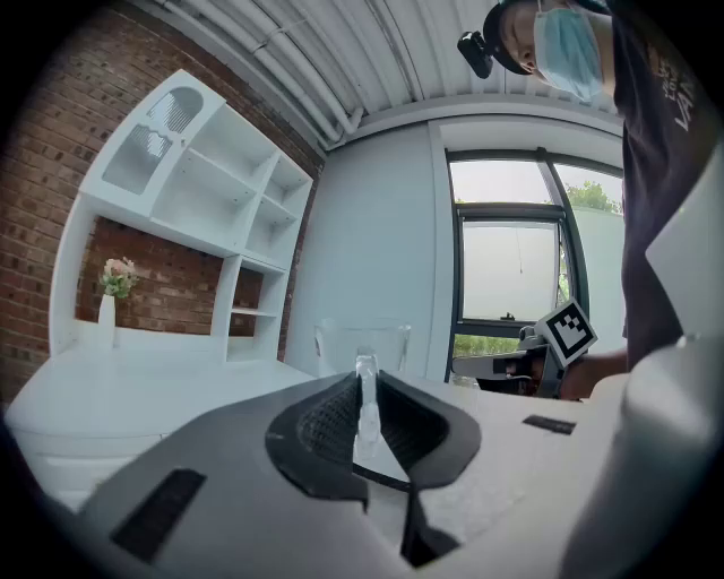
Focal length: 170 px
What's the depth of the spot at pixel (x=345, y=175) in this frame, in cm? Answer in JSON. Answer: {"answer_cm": 136.5}
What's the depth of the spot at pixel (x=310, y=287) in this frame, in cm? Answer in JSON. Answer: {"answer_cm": 126.6}
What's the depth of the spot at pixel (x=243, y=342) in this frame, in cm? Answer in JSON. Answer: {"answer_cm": 89.3}
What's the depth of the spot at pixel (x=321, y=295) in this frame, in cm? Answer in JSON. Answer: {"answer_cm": 120.3}
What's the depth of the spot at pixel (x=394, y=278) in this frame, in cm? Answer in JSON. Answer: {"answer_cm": 98.7}
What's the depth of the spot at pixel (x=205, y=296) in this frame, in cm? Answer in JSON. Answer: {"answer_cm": 75.3}
